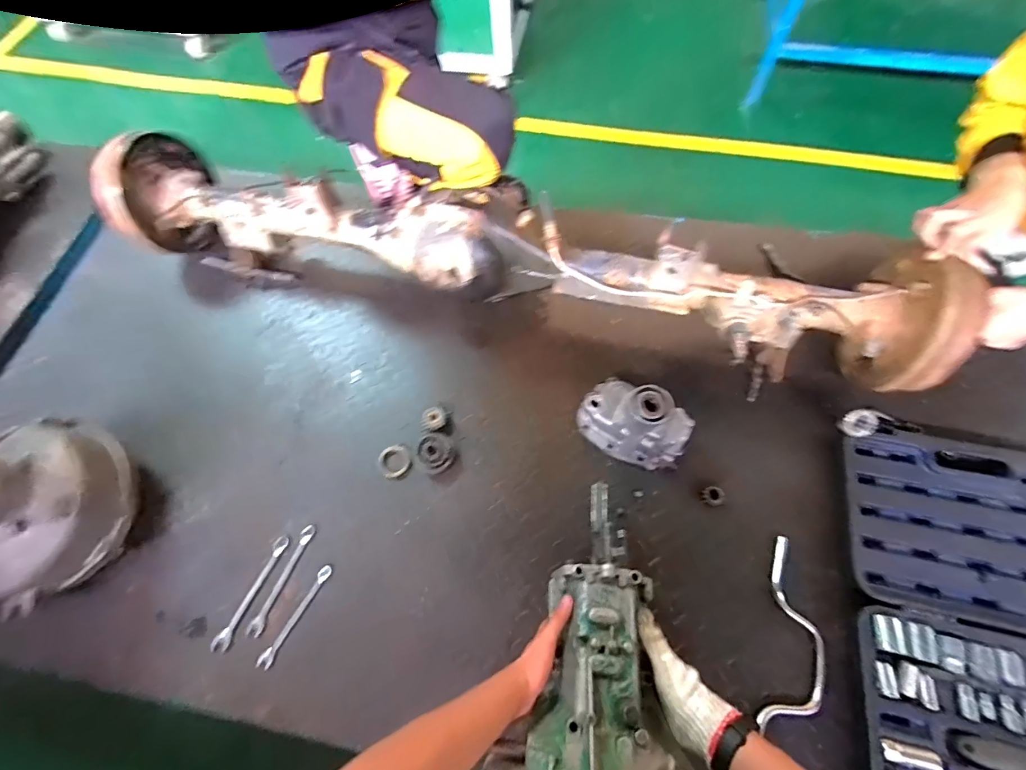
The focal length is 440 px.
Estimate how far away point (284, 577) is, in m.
0.709
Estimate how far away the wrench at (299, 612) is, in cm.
69.8
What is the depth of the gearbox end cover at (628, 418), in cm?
73.8
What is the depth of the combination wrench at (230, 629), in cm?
70.2
